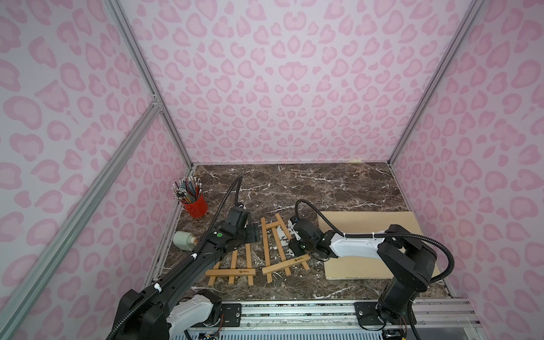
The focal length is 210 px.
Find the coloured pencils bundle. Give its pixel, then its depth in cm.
(188, 189), 97.3 cm
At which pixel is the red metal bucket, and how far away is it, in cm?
(197, 209), 96.1 cm
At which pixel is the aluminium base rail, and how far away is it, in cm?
(293, 316), 76.2 cm
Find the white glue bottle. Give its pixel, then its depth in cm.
(181, 239), 83.8 cm
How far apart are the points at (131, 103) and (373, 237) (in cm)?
95.6
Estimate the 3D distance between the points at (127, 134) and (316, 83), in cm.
78.4
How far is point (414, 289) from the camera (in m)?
0.475
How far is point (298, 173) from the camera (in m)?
1.189
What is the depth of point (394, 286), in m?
0.555
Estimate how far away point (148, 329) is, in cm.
39.5
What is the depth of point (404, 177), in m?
1.178
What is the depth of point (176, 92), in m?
0.949
